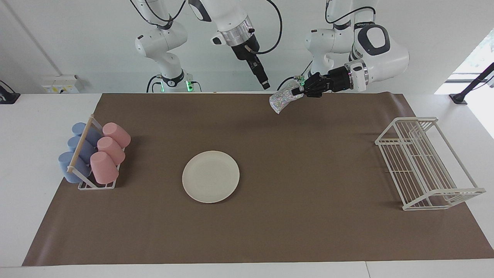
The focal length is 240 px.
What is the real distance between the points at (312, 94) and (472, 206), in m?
0.783
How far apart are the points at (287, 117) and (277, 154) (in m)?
0.223
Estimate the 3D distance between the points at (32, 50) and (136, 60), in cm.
68.9
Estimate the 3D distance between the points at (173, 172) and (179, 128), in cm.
22.7
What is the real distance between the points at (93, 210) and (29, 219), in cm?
21.6
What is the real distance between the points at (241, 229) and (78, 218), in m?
0.589
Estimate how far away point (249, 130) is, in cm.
110.4
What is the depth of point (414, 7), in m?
1.546
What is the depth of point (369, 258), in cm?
79.4
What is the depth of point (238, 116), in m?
1.157
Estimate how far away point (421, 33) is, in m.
1.691
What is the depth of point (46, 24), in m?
1.531
